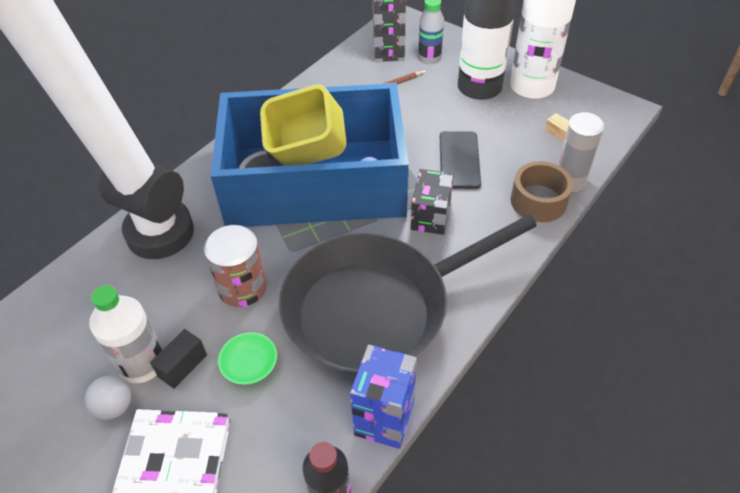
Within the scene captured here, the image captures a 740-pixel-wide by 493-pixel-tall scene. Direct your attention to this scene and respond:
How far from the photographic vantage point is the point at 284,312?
0.96 metres

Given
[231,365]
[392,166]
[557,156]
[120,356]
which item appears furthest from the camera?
[557,156]

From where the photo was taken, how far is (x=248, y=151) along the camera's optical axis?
1228mm

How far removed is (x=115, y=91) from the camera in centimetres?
236.3

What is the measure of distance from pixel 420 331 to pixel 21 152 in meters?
1.74

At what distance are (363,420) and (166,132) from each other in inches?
64.60

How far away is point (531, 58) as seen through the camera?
124.6 centimetres

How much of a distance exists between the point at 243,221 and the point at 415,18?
2.207 ft

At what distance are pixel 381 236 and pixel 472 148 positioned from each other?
289 millimetres

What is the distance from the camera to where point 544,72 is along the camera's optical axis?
126.4 cm

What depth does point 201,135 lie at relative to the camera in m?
2.21

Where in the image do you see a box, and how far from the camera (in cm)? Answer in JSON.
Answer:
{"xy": [431, 201], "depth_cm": 105.4}

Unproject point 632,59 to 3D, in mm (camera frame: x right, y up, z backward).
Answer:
(935, 666, -2416)

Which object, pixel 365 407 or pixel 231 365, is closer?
pixel 365 407

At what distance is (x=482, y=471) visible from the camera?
1.49m

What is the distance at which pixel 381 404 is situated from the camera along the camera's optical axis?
31.04 inches

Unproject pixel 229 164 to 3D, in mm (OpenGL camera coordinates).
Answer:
(-231, 135, -1115)

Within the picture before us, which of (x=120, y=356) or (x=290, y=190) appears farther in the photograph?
(x=290, y=190)
